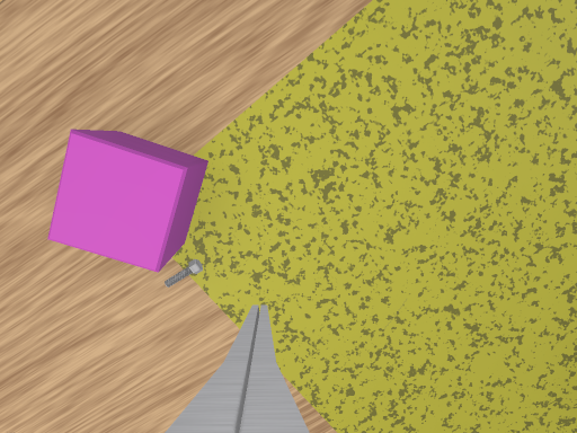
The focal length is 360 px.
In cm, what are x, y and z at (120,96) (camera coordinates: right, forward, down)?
(-7.8, 16.9, -5.6)

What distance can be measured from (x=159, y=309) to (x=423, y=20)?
7.49 inches

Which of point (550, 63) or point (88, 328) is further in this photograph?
point (88, 328)

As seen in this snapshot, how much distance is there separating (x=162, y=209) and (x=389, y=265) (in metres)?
0.12

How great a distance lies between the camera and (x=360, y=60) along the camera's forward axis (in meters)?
0.17

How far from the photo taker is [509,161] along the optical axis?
0.18m

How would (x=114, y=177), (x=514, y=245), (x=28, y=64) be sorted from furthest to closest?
(x=514, y=245) → (x=28, y=64) → (x=114, y=177)

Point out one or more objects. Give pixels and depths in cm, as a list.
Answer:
- bolt (184, 273): 18.2 cm
- cube (125, 197): 13.4 cm

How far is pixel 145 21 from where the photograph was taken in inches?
6.39

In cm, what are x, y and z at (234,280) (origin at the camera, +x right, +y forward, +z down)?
(-2.8, 18.8, 3.3)

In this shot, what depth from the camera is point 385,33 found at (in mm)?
165

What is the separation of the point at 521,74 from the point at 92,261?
8.95 inches

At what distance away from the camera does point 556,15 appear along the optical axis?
6.50 inches

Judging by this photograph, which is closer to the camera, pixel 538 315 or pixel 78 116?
pixel 78 116

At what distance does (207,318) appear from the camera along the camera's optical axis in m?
0.19

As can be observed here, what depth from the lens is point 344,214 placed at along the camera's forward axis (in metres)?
0.18

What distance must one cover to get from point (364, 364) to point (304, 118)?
5.33 inches

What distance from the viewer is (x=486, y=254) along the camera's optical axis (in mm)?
188
